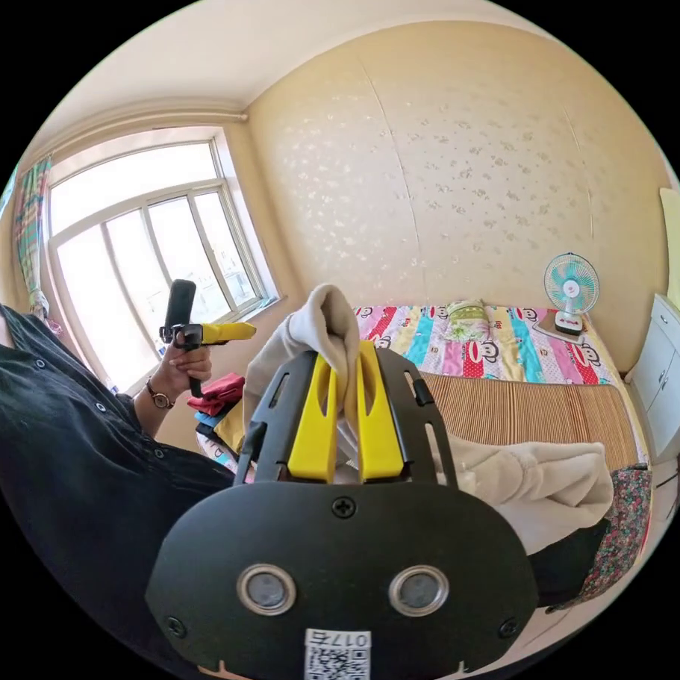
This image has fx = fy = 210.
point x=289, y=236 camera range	2.05 m
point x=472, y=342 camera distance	1.12 m
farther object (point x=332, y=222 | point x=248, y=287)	point x=248, y=287
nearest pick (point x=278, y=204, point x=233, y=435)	point x=233, y=435
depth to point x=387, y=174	1.28 m
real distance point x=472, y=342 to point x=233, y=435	1.50 m
